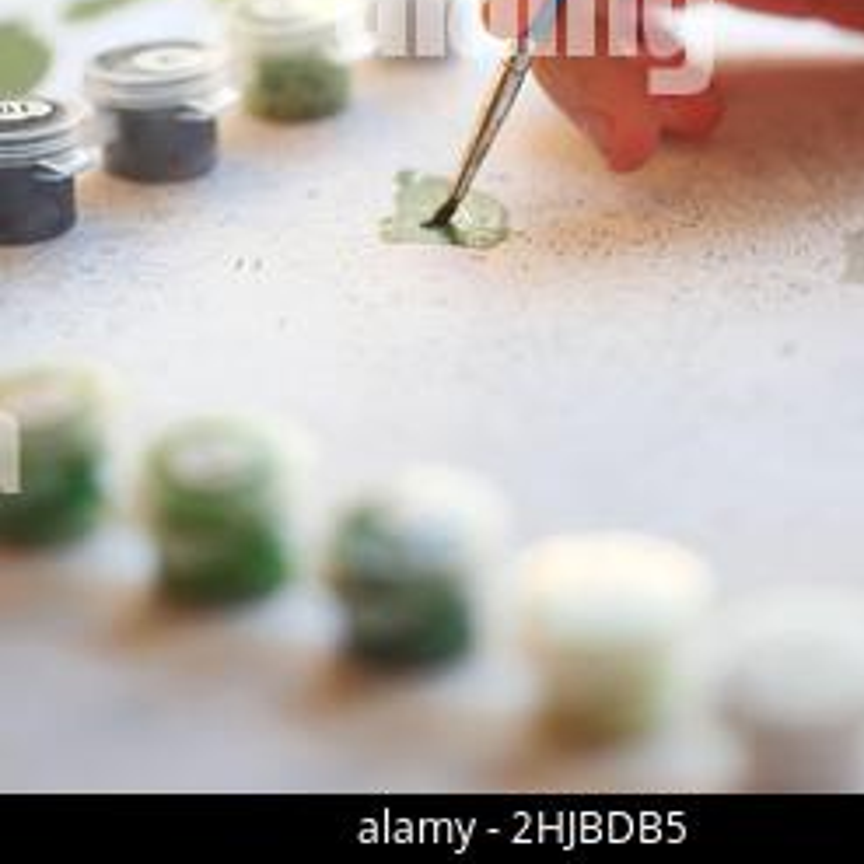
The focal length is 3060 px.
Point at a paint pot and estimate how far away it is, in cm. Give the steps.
Pixel: (610, 631)
Endpoints: (599, 739), (620, 533)
Span in the image = sqrt((620 - 599)^2 + (739 - 533)^2) = 207 px
Real span ≈ 2.6 cm
Depth = focal length * real span / span in the image = 3060 * 2.6 / 207 = 38.4 cm
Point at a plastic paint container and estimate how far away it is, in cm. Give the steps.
Pixel: (813, 687)
Endpoints: (802, 792), (823, 589)
Span in the image = sqrt((823 - 802)^2 + (792 - 589)^2) = 204 px
Real span ≈ 2.5 cm
Depth = focal length * real span / span in the image = 3060 * 2.5 / 204 = 37.5 cm
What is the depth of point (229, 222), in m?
0.505
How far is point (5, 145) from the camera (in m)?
0.499
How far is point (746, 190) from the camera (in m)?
0.514
